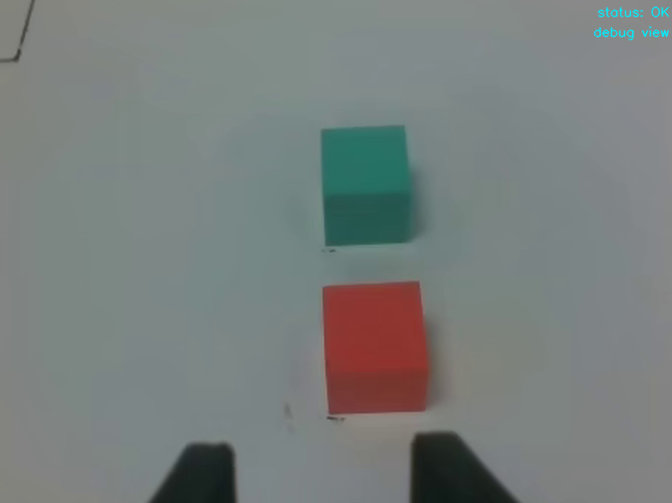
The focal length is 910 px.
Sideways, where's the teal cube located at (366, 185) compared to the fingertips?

Right by 42mm

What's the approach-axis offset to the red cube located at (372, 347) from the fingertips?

210mm

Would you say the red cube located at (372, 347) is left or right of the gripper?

Right

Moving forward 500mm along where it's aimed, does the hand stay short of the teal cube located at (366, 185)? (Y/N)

N

